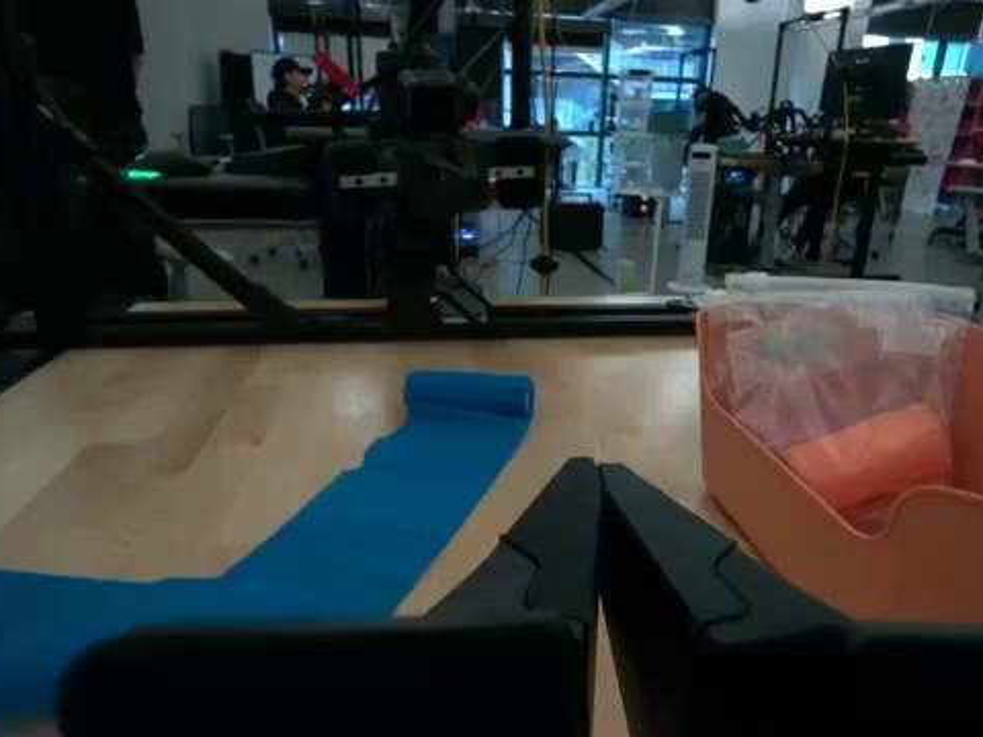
| fingertips → the plastic bag @ (x=826, y=336) | 36.8 cm |
